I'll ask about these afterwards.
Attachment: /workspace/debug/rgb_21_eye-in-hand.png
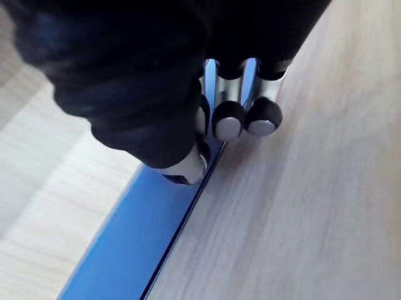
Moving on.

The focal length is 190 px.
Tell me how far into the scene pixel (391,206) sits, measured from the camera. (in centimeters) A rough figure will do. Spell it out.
eight centimetres

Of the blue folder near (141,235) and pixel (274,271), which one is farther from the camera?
the blue folder near (141,235)

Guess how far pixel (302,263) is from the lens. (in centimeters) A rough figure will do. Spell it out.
nine centimetres

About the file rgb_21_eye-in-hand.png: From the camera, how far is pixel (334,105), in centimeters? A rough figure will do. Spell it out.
eleven centimetres

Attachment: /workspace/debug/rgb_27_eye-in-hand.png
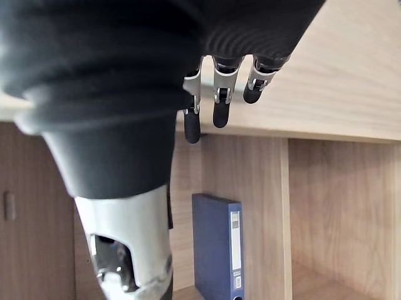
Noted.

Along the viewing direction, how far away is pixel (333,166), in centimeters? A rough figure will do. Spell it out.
fifty-eight centimetres

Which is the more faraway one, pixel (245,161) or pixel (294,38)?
pixel (245,161)

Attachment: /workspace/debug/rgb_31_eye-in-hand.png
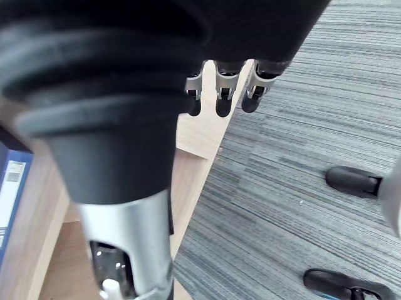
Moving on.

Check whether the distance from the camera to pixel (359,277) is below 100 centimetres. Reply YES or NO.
YES

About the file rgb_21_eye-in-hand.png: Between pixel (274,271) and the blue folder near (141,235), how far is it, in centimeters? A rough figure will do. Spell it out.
nine centimetres

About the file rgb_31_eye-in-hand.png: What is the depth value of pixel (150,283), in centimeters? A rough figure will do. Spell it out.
six centimetres

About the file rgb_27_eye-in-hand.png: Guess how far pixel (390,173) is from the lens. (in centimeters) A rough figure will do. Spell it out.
forty-seven centimetres

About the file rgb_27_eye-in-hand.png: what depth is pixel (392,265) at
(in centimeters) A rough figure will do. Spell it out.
forty-seven centimetres

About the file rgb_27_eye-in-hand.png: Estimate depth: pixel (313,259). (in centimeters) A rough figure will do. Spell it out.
sixty-four centimetres

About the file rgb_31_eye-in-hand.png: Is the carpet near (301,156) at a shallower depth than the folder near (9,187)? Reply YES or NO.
NO

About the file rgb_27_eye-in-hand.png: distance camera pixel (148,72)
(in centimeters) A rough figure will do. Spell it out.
five centimetres

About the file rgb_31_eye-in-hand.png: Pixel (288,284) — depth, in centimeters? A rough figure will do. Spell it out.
fifty-two centimetres

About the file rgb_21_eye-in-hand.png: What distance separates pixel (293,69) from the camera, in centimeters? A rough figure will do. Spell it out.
fifteen centimetres

